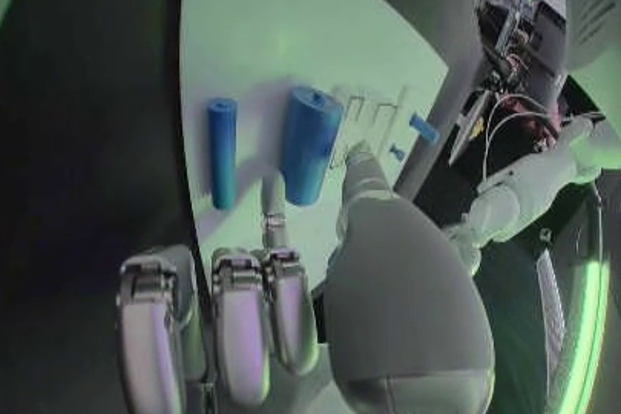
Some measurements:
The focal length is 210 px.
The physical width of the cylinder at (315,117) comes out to 0.030 m.
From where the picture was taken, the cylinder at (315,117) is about 0.108 m away.
